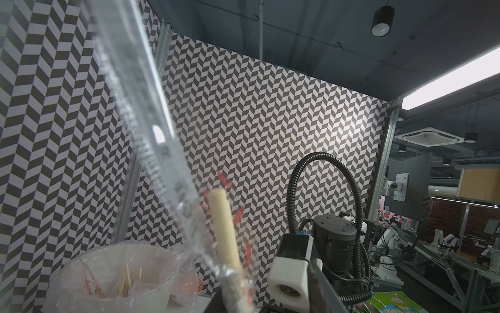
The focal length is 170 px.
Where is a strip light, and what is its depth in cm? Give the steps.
Pixel: (447, 83)
Edge pixels: (448, 73), (457, 90)
Size in the image = √((457 - 448)² + (90 - 73)²) = 19 px
Real size ≈ 5.4 cm
Distance from the camera = focal length · real size / size in the image = 170 · 5.4 / 19 = 48.3 cm
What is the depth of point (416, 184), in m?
0.64
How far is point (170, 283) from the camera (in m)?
0.35
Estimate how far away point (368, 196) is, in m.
0.76
